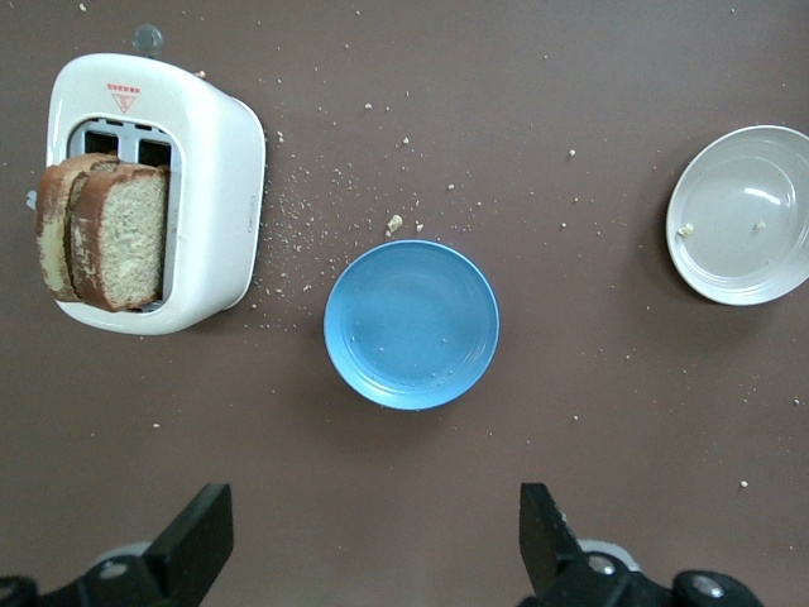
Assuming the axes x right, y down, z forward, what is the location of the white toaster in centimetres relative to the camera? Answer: -20.9, -15.5, 37.3
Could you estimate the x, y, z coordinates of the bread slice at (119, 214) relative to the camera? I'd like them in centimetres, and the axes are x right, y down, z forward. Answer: -20.5, -6.7, 34.4
